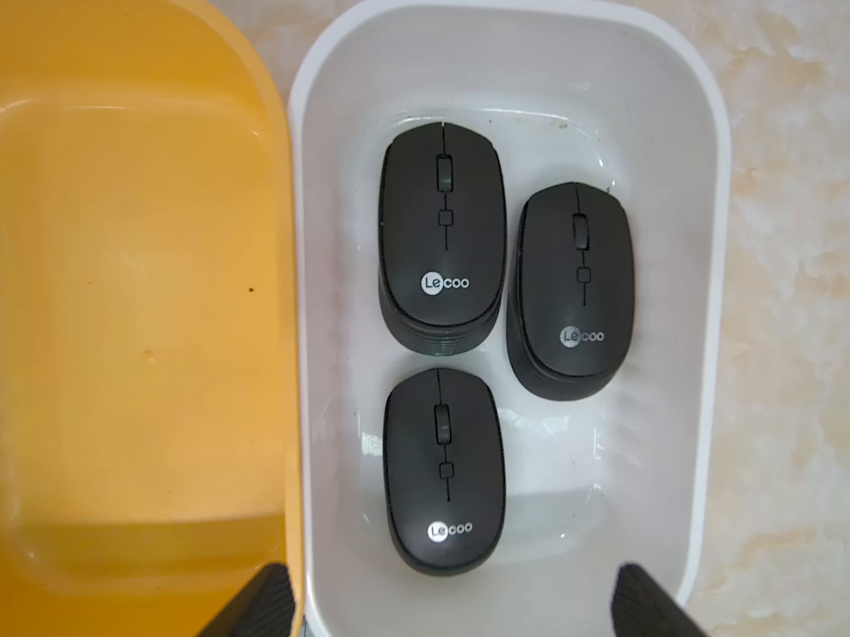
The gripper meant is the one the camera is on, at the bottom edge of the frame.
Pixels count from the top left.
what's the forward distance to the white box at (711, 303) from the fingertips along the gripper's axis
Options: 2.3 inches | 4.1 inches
4.1 inches
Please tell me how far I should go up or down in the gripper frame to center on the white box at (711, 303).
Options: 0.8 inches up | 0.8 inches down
0.8 inches up
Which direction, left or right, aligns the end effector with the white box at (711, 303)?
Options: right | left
right
